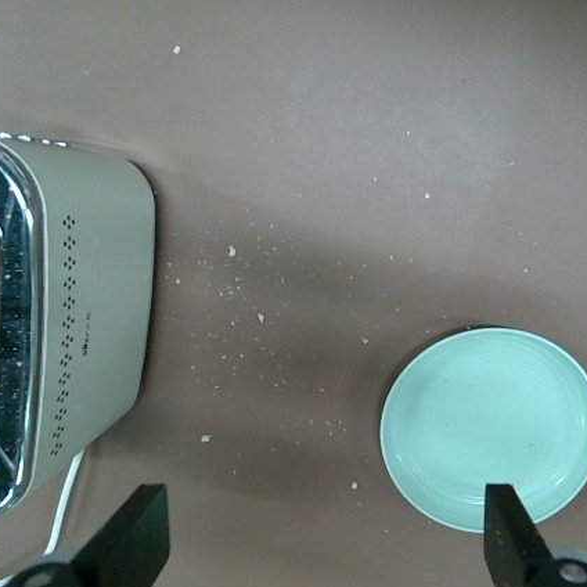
Q1. What is the remaining forward travel for the fingers to reach the plate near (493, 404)?
A1. 0.329 metres

Q2. How far must I translate sideways so my jaws align with the toaster?
A2. left 0.179 metres

Q3. What is the lateral distance, with direction, from the gripper tips to the plate?
A3. right 0.132 metres

